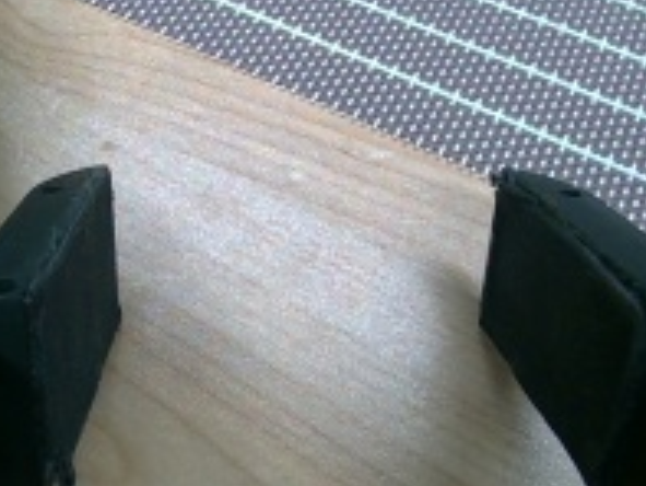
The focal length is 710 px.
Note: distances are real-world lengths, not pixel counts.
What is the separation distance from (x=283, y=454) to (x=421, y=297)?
32 millimetres

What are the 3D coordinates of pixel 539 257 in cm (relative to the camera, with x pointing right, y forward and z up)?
(2.5, 8.6, -0.2)

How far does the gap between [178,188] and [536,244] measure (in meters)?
0.057

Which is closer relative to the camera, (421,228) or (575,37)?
(421,228)

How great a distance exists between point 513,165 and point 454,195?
0.012 metres

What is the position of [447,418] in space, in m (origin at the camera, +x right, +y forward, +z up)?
(0.017, 0.104, -0.024)

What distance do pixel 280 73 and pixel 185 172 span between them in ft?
0.086

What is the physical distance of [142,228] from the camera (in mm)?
111

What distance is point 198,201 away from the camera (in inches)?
4.50

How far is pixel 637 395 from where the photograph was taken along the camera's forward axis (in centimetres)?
7.3

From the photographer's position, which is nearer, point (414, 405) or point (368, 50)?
point (414, 405)

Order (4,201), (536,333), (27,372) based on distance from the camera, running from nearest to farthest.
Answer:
(27,372)
(536,333)
(4,201)

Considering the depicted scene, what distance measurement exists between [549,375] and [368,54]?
7.0cm

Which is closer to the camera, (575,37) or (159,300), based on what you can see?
(159,300)

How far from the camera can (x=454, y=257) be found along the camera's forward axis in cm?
11.5

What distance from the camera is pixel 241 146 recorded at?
0.120 meters

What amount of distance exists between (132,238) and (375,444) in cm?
4.8

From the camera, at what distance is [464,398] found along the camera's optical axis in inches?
4.14

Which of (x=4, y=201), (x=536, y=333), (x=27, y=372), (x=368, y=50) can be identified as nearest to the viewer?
(x=27, y=372)

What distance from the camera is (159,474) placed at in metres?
0.096

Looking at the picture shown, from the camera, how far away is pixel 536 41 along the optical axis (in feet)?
0.448

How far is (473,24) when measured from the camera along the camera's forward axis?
137 mm

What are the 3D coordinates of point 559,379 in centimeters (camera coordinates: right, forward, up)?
(2.6, 8.3, -1.5)
